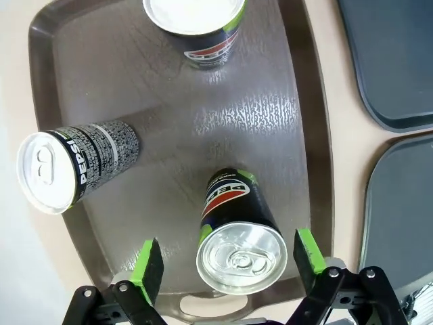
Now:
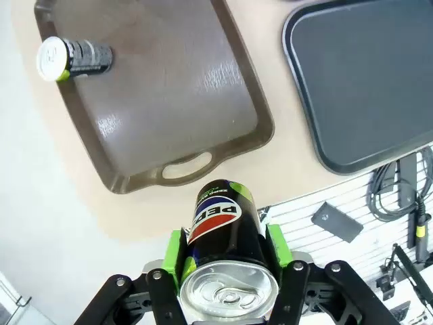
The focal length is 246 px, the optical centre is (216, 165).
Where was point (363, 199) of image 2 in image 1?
hidden
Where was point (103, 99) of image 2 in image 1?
[112, 203]
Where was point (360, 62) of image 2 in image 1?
[421, 208]
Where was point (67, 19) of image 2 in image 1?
[73, 63]
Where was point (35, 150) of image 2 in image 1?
[9, 219]
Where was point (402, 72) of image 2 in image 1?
out of view
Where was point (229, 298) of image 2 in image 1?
moved
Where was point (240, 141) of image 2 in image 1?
[283, 286]
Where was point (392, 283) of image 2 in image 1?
out of view
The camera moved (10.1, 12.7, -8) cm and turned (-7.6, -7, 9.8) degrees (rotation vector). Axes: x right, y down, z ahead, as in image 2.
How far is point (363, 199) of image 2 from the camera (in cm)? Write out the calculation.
Same point in image 1: hidden, so can't triangulate
Depth by eye ~ 53.9 cm
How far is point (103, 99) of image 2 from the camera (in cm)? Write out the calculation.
Same point in image 1: (112, 203)
Lens distortion: too large to triangulate
Depth by eye ~ 34.8 cm
